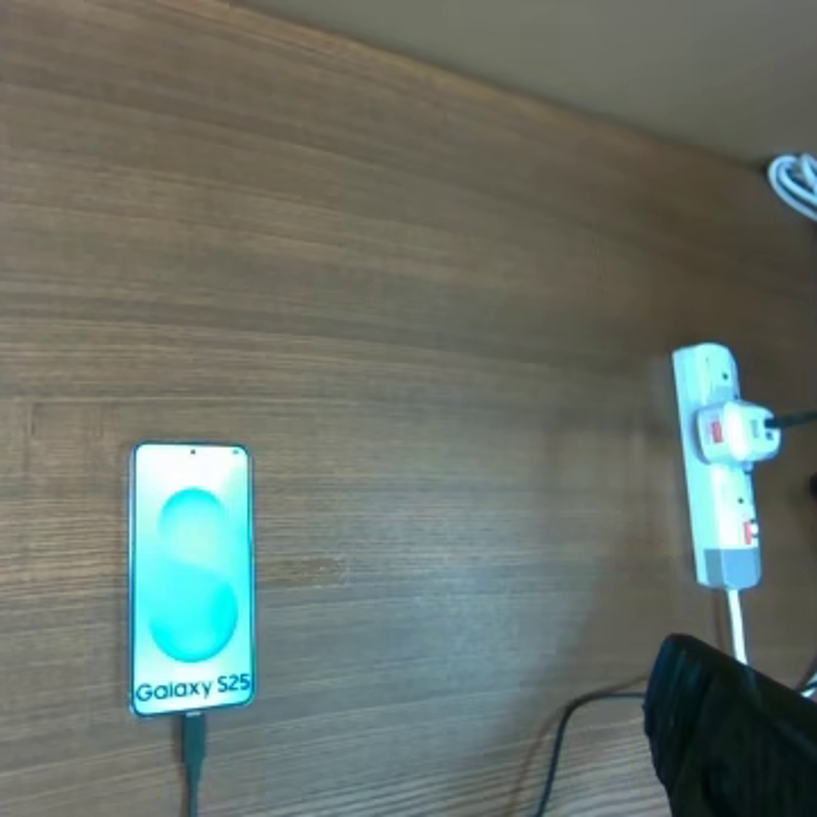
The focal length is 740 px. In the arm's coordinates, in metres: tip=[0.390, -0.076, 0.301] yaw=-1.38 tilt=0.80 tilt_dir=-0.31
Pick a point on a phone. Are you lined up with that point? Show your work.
Phone: pixel (194, 570)
Going straight down, the gripper lands at: (26, 600)
Error right in the picture ≈ 0.087 m
Error up in the picture ≈ 0.016 m
Picture right, in the arm's axes = (cos(yaw), sin(yaw)) = (cos(-1.38), sin(-1.38)) = (0.190, -0.982)
Picture up, in the arm's axes = (-sin(yaw), cos(yaw)) = (0.982, 0.190)
Move = error right * picture right + error up * picture up = 0.087 * (0.190, -0.982) + 0.016 * (0.982, 0.190) = (0.032, -0.082) m
New position = tip + move = (0.390, -0.076) + (0.032, -0.082) = (0.422, -0.158) m
Distance to move = sqrt(0.032^2 + (-0.082)^2) = 0.088 m
Lined up (within 0.02 m)? 0.088 >= 0.02, so no
